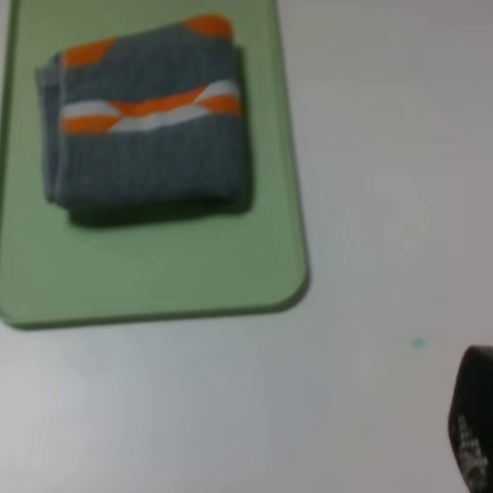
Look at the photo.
Q1. Could you tell me the width of the cloth? A rough figure will do. Say it as you would aloud.
A1. Seven inches

Q2. What's the distance from my viewpoint to the cloth? A rough figure will do. Say it as you would aloud.
A2. Twenty inches

